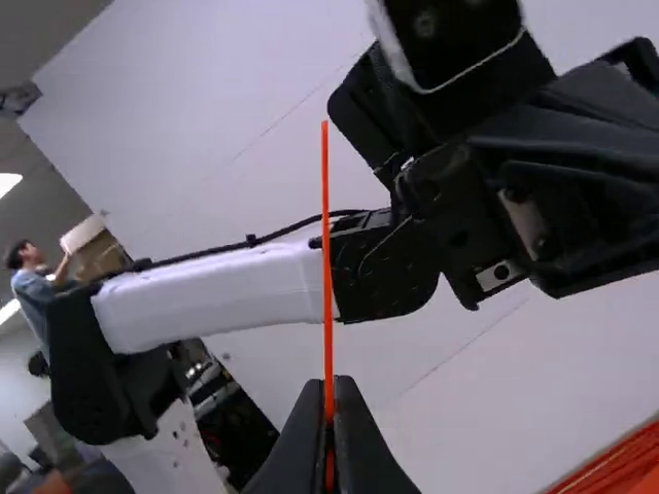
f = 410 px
The depth of the spot at pixel (193, 445) is 36 cm.
Of the spot at pixel (97, 361) and the spot at pixel (459, 392), the one with the larger depth is the spot at pixel (459, 392).
From the viewpoint of this photo, the spot at pixel (431, 341) is 85 cm away.
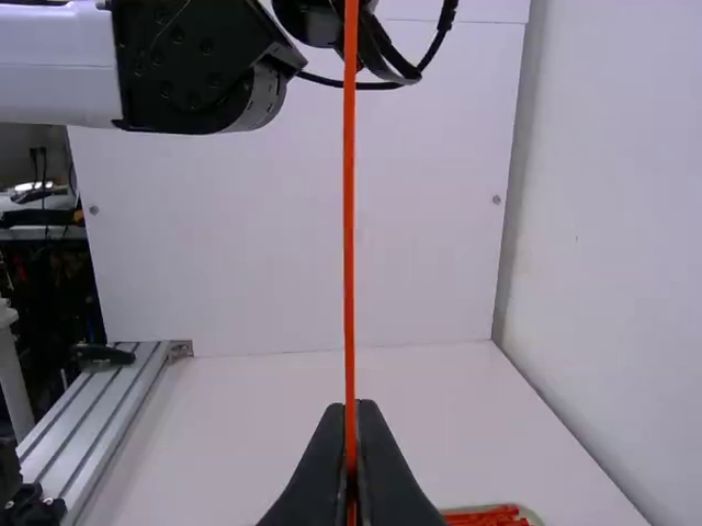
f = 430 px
The depth of the spot at pixel (63, 340) is 175 cm.
Of the spot at pixel (12, 342) and the spot at pixel (671, 362), the one with the larger depth is the spot at pixel (12, 342).
From the viewpoint of this photo, the spot at pixel (427, 486) is 55 cm away.
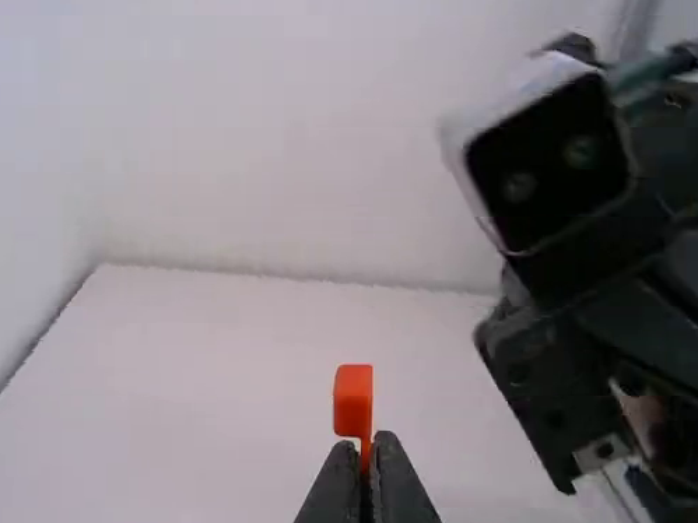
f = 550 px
The depth of the spot at pixel (273, 241) is 94 cm.
Of the spot at pixel (358, 309) and the spot at pixel (542, 418), the one with the larger depth is the spot at pixel (358, 309).
From the viewpoint of this photo, the spot at pixel (336, 155) is 88 cm away.
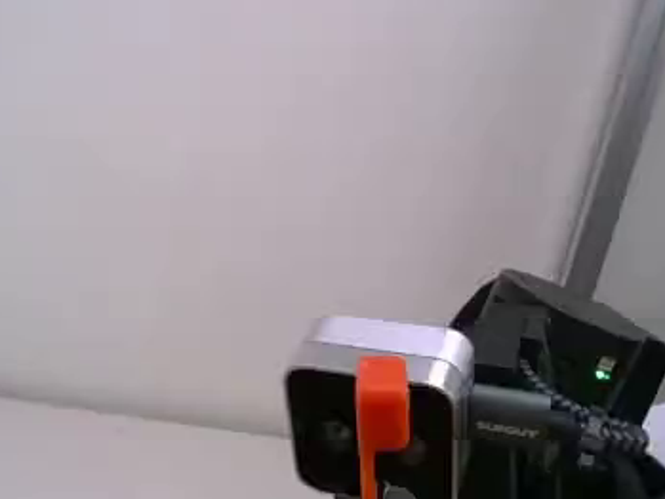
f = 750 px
The depth of the spot at pixel (364, 52) is 86 cm.
From the viewpoint of this photo, the spot at pixel (195, 408) is 97 cm away.
